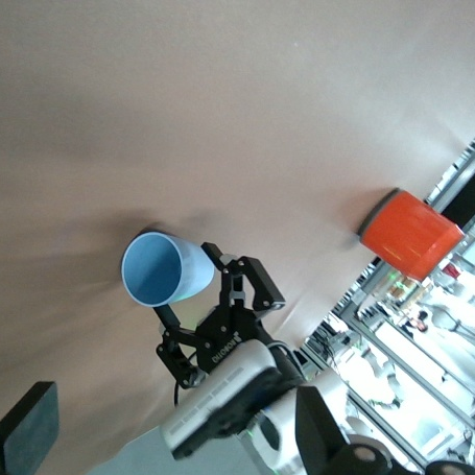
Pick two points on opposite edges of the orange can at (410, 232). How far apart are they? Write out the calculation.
True size ~ 17.5 cm
Edge pixels: (388, 262), (429, 207)
Size in the image = sqrt((429 - 388)**2 + (262 - 207)**2) = 69 px
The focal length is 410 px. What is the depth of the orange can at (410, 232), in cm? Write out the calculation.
Depth = focal length * true size / size in the image = 410 * 17.5 / 69 = 104.0 cm
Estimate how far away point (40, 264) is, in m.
0.367
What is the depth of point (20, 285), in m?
0.368
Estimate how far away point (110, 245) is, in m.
0.419
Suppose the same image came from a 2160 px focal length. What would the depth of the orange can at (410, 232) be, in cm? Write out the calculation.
Depth = focal length * true size / size in the image = 2160 * 17.5 / 69 = 547.8 cm
